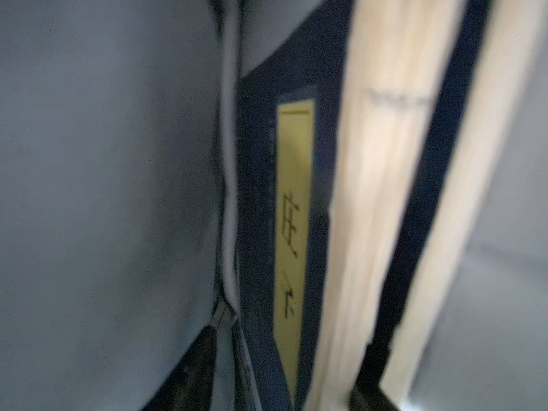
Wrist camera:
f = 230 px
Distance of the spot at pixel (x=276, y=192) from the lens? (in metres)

approx. 0.097 m

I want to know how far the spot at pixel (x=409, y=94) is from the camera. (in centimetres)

approx. 5.1 cm

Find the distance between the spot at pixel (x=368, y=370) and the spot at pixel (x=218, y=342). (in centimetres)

approx. 15.8 cm

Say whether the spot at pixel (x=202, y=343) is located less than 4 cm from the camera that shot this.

no

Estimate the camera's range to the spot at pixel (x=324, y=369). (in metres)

approx. 0.064 m

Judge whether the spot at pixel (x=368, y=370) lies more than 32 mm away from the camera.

yes

